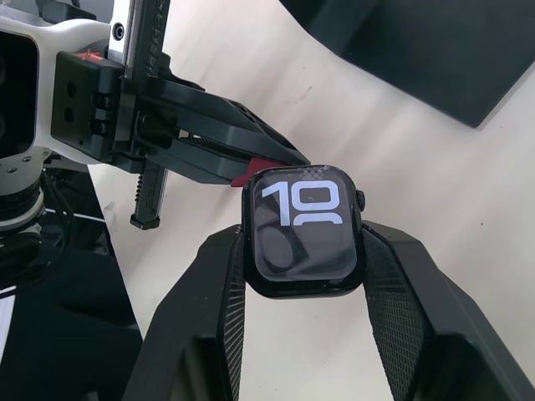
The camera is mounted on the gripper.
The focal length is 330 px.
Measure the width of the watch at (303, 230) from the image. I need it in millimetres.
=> Approximately 33 mm
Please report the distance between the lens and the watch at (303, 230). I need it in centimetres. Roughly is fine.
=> Approximately 9 cm
